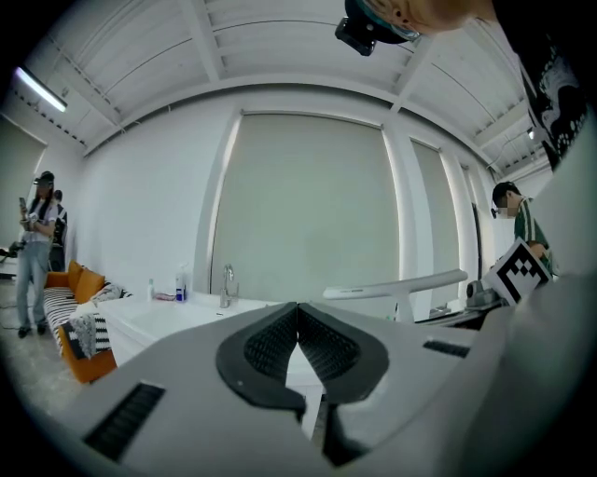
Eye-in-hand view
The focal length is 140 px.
Between the squeegee at (x=393, y=289) and the spot at (x=324, y=206), the more distant from the lens is the spot at (x=324, y=206).
The scene depth at the spot at (x=237, y=250) is 980 millimetres.
In this image, the depth of the spot at (x=309, y=112) is roughly 1171 millimetres.
The camera sees the spot at (x=332, y=170) at a depth of 1105 millimetres.
